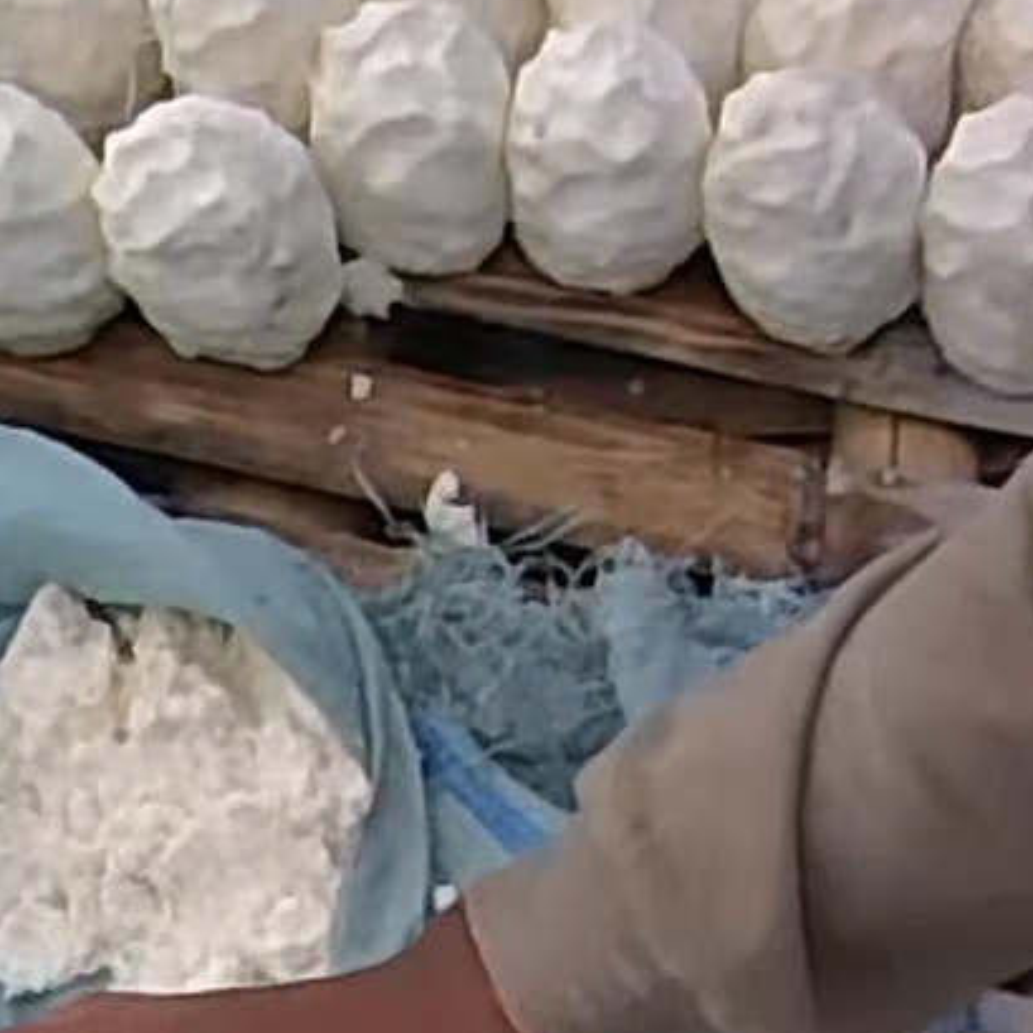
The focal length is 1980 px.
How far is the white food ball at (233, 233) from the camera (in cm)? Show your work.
Endpoints: (217, 98), (217, 362)
Actual span ≈ 10.8 cm
Span in pixels = 362 - 98 = 264 px
Depth = focal length · actual span / span in pixels = 1980 · 10.8 / 264 = 81.0 cm
